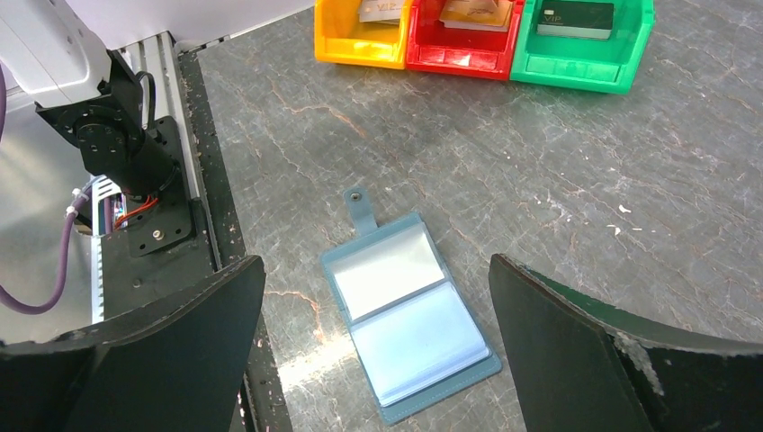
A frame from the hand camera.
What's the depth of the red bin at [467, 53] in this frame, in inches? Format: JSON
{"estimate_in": 17.1}
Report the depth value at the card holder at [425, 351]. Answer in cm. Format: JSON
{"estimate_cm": 31.3}
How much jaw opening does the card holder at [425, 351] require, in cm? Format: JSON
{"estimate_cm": 10.1}
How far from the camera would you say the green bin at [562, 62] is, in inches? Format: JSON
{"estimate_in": 16.0}
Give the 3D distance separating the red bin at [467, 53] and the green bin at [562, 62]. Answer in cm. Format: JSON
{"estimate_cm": 10.1}
